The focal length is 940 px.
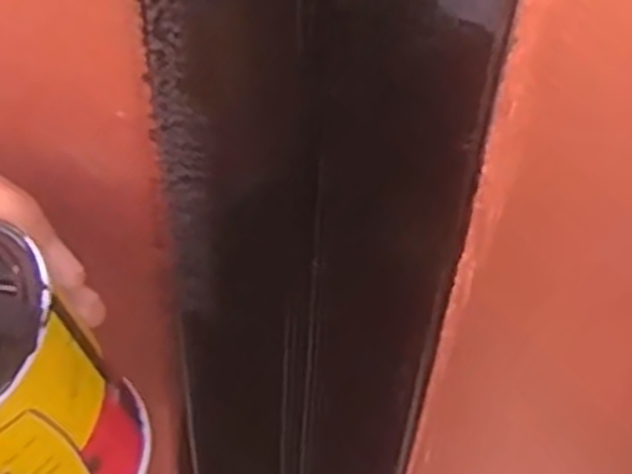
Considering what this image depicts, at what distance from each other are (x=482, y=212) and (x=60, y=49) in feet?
0.329

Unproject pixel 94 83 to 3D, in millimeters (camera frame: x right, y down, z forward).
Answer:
(-50, -35, 211)

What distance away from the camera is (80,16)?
19.8 cm

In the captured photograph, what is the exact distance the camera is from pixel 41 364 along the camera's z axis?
0.568 feet

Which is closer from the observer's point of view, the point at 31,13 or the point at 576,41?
the point at 576,41

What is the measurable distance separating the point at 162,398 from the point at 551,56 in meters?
0.177

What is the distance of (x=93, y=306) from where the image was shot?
0.219 metres

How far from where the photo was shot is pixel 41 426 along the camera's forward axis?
17.9 cm

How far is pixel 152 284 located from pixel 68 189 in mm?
38

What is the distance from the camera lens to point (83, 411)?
190mm

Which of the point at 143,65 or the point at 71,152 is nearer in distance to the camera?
the point at 143,65

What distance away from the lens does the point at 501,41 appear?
0.592ft

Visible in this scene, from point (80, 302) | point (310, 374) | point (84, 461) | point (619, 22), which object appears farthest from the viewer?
point (310, 374)

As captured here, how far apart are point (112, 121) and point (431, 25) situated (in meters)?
0.081

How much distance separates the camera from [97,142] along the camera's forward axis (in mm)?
225

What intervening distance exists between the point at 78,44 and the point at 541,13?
97 millimetres

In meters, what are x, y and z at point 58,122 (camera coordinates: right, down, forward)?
(-0.062, -0.027, 0.225)

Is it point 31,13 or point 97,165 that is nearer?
point 31,13

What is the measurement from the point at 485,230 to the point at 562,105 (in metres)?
0.039

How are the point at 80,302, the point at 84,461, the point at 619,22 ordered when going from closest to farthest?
1. the point at 619,22
2. the point at 84,461
3. the point at 80,302

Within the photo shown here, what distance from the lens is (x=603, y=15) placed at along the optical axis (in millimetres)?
173

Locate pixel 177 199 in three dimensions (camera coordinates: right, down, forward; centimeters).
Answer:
(-3.4, -0.9, 22.9)

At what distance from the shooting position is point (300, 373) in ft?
0.958
